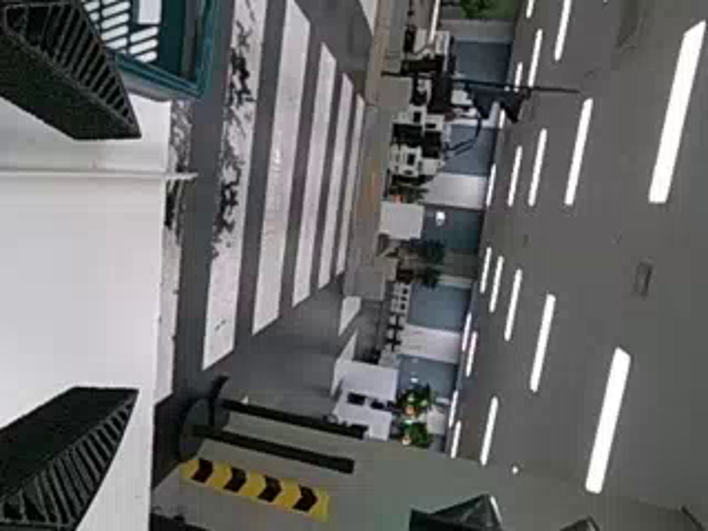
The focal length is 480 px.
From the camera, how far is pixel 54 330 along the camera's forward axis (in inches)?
17.66

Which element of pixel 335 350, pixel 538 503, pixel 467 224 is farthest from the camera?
pixel 467 224

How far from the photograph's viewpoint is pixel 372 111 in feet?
21.784

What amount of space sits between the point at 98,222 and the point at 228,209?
217.4cm

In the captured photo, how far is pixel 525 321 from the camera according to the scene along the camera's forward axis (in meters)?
7.540

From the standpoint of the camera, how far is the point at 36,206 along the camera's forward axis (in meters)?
0.404

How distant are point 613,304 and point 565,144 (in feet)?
10.613

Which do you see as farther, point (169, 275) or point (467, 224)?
point (467, 224)

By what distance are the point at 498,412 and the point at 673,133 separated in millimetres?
5758

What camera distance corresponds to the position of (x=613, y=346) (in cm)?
418.9

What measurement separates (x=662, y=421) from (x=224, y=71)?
337.6 centimetres

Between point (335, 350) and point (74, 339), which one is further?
point (335, 350)

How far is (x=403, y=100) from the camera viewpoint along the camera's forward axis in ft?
21.673

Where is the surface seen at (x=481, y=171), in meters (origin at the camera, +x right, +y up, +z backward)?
(3.592, 2.699, -14.083)

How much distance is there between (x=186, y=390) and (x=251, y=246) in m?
1.004

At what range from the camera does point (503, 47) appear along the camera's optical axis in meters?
13.582

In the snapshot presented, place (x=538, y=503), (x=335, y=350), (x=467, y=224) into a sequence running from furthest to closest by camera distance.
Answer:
(x=467, y=224) > (x=335, y=350) > (x=538, y=503)

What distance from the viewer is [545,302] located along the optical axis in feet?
21.531

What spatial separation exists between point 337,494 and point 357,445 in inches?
20.77

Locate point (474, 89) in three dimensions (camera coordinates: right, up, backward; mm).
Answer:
(1492, 2210, -6144)

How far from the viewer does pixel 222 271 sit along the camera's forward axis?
2.641 metres

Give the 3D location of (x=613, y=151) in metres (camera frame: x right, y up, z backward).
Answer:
(2.539, 1.125, -4.939)

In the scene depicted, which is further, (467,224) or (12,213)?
(467,224)
